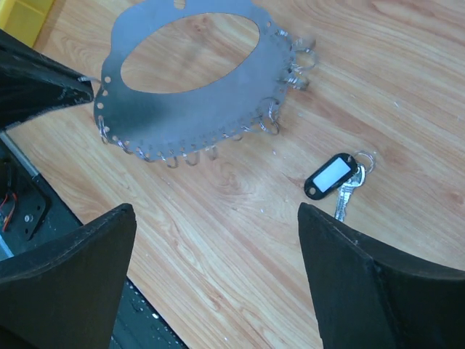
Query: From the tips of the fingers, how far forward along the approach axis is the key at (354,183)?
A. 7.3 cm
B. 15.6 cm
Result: A
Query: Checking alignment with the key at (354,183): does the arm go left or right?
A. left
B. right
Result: B
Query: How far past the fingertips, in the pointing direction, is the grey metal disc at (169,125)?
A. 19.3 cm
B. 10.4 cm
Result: B
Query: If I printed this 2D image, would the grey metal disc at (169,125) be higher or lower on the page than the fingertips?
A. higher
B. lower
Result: A
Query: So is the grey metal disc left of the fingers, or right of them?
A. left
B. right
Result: A
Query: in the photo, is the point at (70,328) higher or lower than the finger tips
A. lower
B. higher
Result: A
